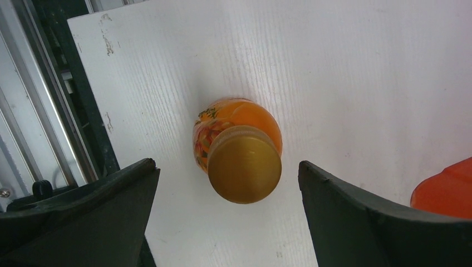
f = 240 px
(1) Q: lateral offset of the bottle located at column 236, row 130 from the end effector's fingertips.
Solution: 6 mm right.
